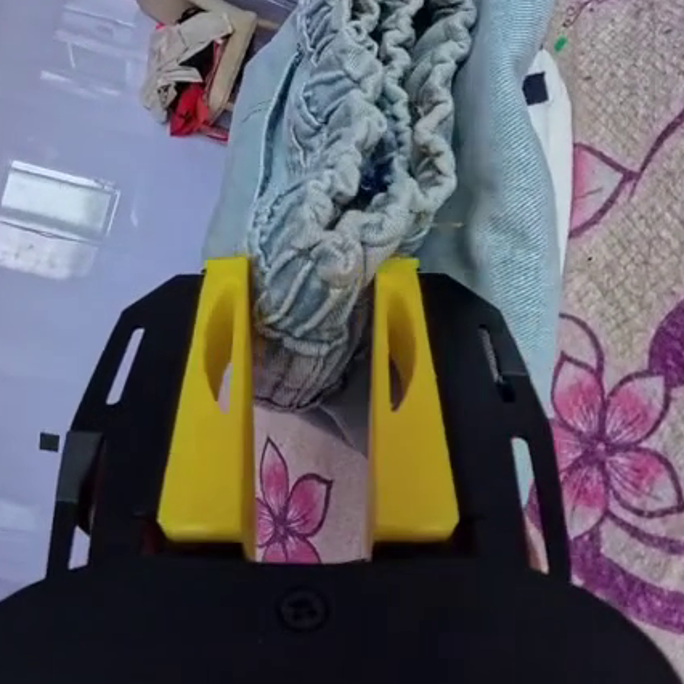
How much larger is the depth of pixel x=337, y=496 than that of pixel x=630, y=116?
142 mm

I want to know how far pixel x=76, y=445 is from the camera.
72 mm

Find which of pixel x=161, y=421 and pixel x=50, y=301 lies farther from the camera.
pixel x=50, y=301

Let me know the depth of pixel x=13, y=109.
1613 mm

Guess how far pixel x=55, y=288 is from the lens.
1935 mm

